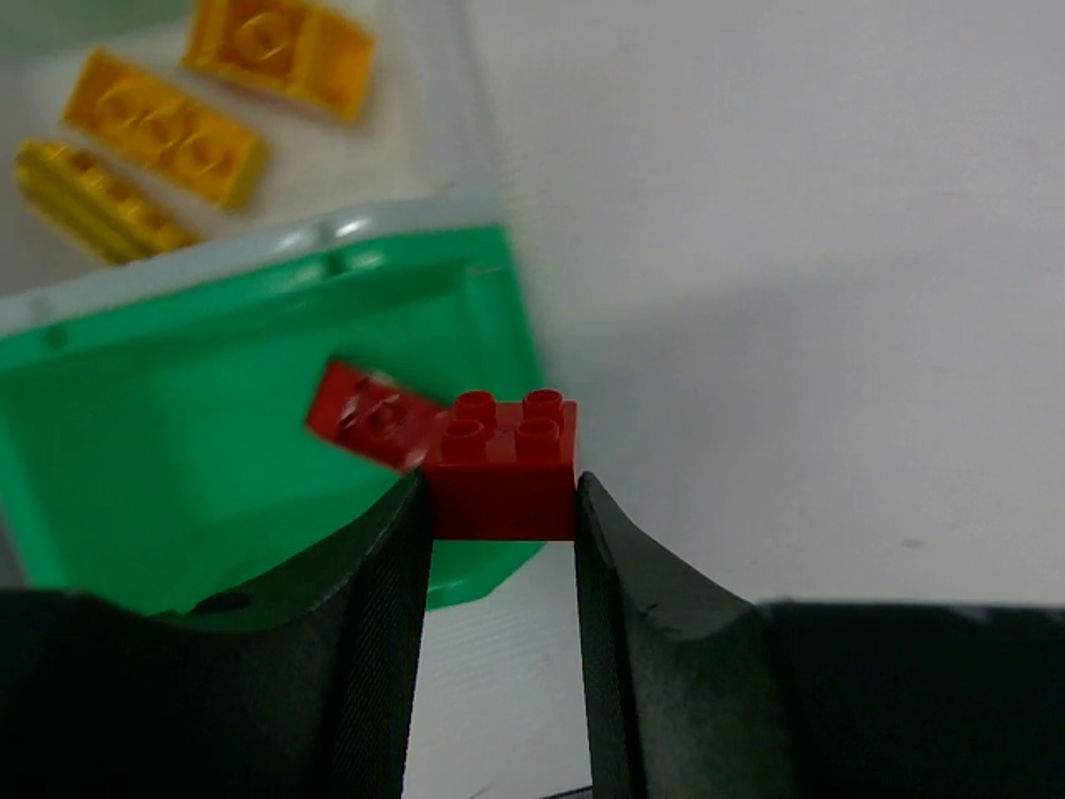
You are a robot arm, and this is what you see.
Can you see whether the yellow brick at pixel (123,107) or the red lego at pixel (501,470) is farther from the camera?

yellow brick

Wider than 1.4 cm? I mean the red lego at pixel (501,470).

Yep.

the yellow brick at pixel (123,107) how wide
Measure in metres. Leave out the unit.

0.031

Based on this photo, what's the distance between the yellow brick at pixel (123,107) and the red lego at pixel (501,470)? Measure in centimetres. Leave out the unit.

22.2

